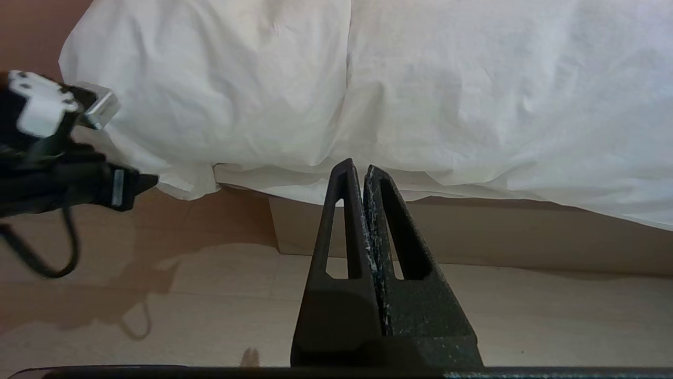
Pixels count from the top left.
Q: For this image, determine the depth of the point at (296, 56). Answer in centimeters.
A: 46 cm or so.
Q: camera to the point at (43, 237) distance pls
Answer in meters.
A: Roughly 0.96 m.
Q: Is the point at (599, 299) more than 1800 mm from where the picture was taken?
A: No
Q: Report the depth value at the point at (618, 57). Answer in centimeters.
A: Depth: 42 cm.
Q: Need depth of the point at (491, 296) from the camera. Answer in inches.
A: Estimated at 33 in.
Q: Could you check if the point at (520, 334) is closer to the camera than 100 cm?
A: Yes
